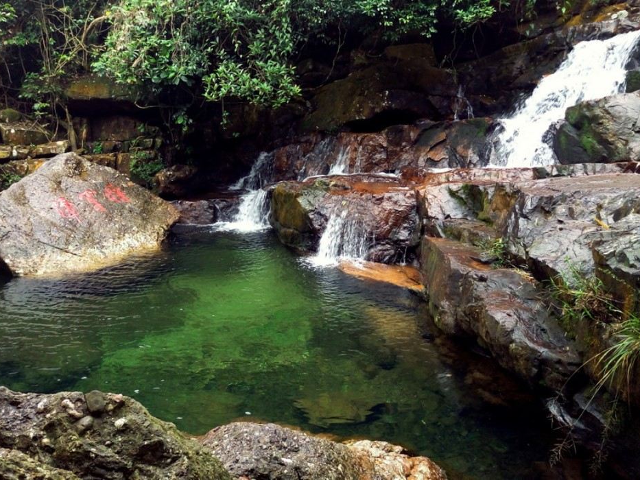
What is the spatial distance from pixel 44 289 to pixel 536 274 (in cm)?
711

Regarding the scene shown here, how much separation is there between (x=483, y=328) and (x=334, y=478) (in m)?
2.99

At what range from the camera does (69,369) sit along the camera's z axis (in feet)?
18.0

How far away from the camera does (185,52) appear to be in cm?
1243

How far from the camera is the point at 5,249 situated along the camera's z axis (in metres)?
8.82

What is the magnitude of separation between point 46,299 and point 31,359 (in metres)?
2.15

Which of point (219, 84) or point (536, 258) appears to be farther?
point (219, 84)

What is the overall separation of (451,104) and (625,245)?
10374mm

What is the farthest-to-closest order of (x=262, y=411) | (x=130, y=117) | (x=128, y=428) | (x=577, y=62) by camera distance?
(x=130, y=117) > (x=577, y=62) > (x=262, y=411) > (x=128, y=428)

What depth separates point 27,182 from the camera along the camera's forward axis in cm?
994

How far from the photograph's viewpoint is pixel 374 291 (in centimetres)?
796

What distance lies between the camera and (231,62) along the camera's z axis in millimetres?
12170

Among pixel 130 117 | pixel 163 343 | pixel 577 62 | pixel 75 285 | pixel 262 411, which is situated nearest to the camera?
pixel 262 411

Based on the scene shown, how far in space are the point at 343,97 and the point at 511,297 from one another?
9.65 meters

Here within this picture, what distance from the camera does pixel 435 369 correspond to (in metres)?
5.60

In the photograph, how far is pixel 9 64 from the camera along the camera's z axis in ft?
47.5

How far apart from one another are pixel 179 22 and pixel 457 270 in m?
9.79

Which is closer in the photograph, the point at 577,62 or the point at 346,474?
the point at 346,474

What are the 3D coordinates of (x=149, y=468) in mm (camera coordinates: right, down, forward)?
(-684, 917, 2066)

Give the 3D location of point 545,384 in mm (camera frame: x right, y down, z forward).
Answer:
(2003, 1282, 4636)

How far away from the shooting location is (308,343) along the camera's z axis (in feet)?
20.4

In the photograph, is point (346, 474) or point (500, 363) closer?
point (346, 474)

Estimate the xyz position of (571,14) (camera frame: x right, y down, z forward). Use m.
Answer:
(6.61, -5.95, 13.76)
